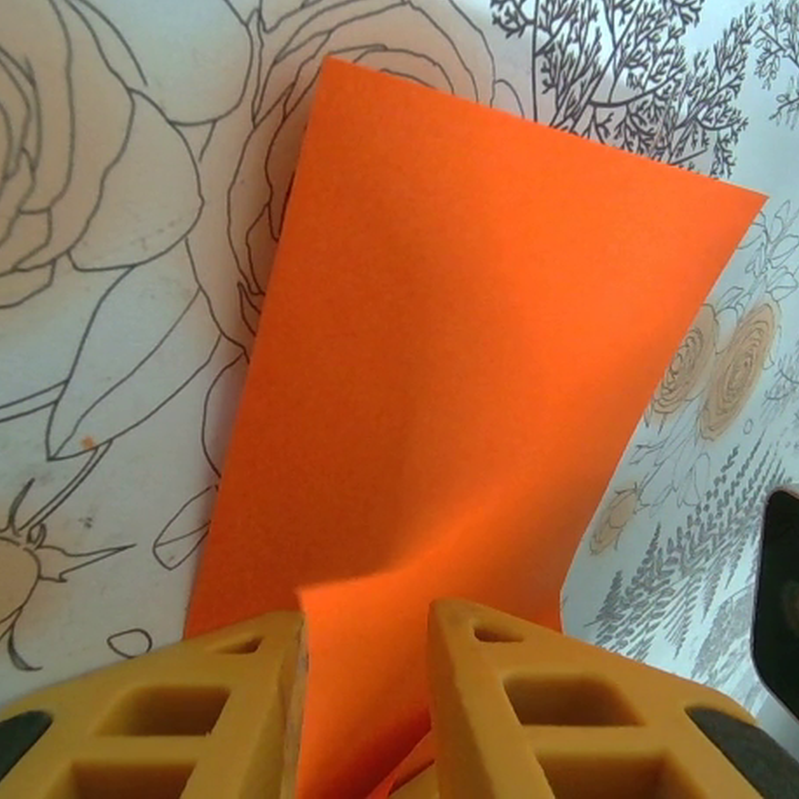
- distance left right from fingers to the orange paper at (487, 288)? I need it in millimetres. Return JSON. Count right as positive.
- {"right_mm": 15}
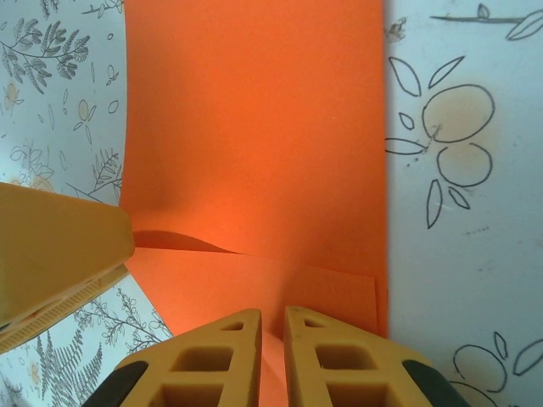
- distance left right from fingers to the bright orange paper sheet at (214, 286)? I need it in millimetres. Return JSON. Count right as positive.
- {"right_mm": -19}
